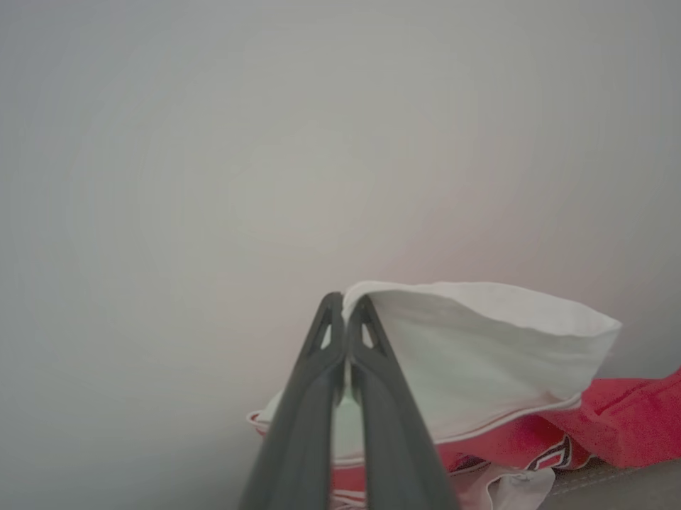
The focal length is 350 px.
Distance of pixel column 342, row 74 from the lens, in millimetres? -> About 206 millimetres
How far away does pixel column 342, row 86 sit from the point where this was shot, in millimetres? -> About 211 millimetres
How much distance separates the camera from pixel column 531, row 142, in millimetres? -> About 241 millimetres
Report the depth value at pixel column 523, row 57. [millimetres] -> About 207 millimetres
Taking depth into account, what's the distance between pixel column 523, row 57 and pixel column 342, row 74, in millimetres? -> About 110 millimetres
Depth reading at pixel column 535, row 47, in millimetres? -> About 205 millimetres
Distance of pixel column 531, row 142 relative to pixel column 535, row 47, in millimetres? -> About 61 millimetres
